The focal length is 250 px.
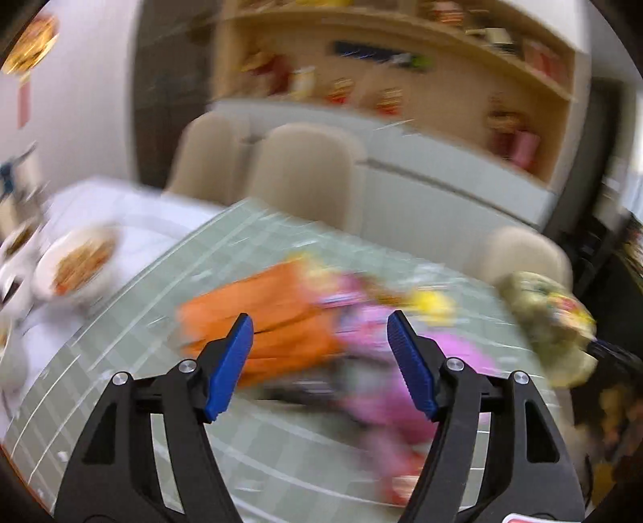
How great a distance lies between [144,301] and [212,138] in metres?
0.934

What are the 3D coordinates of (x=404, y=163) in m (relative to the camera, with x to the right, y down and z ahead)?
(0.342, -0.375, 0.902)

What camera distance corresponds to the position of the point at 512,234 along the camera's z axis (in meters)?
0.386

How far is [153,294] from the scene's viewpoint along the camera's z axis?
276 millimetres

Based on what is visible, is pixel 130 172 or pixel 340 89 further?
pixel 130 172

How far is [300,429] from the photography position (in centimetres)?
18.9

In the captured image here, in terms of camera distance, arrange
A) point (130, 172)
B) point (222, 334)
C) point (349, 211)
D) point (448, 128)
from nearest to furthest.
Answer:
point (222, 334) → point (349, 211) → point (448, 128) → point (130, 172)

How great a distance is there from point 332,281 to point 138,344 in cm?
25.5

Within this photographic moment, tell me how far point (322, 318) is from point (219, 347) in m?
0.150

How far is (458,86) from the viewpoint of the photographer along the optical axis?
84.0cm

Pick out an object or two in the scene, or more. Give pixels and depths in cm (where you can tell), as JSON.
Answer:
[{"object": "bowls", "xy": [76, 265]}, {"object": "orange bag", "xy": [261, 322], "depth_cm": 22.5}]

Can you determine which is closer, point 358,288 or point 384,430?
point 384,430

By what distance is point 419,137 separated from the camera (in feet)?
2.704

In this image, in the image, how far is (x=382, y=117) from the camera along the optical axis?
84.4 centimetres

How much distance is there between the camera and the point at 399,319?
0.338ft

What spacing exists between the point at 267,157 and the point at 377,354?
30.93 inches

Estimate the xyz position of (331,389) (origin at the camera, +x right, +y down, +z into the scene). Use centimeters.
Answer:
(1.2, 12.7, 21.3)

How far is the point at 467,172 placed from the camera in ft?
2.717
